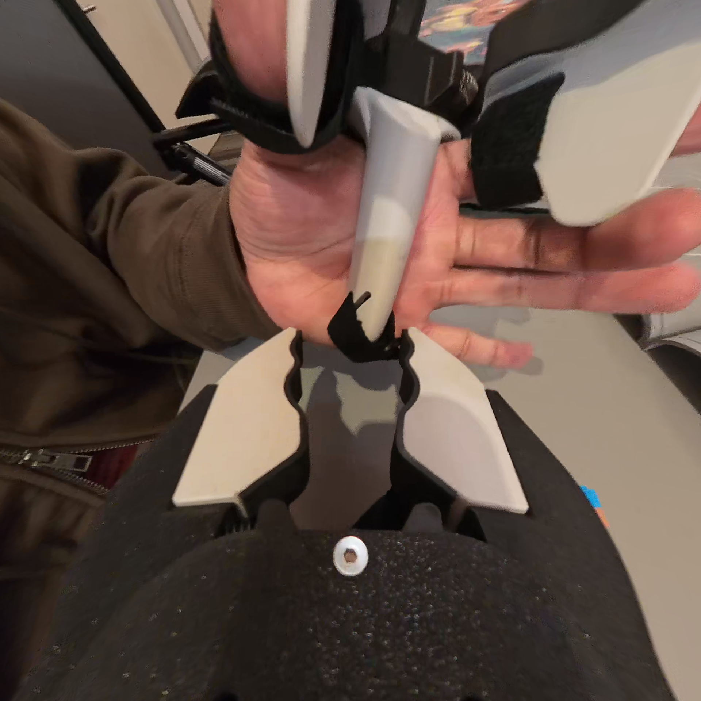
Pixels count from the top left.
Operator: In this image, which is closer: the spot at [250, 99] or the brown sleeve at pixel [114, 246]?
Robot: the spot at [250, 99]
Operator: Which of these two is further from the camera: the spot at [628, 554], the spot at [57, 501]?
Robot: the spot at [57, 501]
Operator: Please determine how far apart the brown sleeve at pixel [114, 246] and the spot at [498, 125] are.
Robot: about 9.4 inches
Operator: From where this photo was taken, how far away is the spot at [361, 296]?
Robot: about 4.4 inches
Operator: Looking at this photo, what's the depth of the spot at [374, 475]?
Robot: about 7.1 inches
Operator: What is the Euclidean distance between the spot at [361, 296] and the spot at [628, 554]?
Robot: about 6.9 inches
